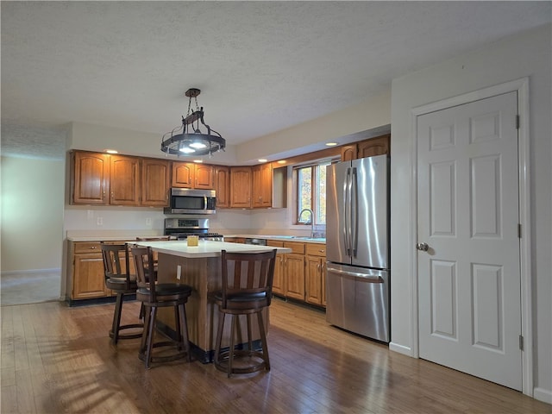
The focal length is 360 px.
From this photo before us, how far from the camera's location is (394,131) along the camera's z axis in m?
3.32

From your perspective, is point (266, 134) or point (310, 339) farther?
point (266, 134)

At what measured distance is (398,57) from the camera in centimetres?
289

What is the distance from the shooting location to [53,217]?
785cm

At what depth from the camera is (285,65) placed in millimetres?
3051

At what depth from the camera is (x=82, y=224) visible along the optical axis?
5.34 metres

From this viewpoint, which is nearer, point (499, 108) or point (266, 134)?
point (499, 108)

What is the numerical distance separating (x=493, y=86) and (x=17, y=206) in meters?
8.43

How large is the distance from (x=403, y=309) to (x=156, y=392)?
82.9 inches

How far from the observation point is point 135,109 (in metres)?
4.27

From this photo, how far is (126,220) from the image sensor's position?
571cm

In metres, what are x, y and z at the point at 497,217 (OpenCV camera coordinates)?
(1.60, 0.08, 2.60)

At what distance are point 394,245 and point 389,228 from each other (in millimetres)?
189

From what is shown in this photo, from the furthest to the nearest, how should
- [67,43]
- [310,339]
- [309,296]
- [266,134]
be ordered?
1. [266,134]
2. [309,296]
3. [310,339]
4. [67,43]

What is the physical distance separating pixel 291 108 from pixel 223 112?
0.83m

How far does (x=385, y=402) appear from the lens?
2252 millimetres

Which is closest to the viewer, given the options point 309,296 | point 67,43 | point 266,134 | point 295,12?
point 295,12

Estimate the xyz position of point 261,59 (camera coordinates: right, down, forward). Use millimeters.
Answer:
(-116, -1201, 2920)

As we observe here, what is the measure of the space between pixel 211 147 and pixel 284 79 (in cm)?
93

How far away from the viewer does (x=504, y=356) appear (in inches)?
99.2

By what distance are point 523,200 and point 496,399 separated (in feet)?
4.34

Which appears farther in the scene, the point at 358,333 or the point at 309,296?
the point at 309,296

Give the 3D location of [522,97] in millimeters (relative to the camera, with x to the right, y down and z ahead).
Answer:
(1698, -758, 2479)
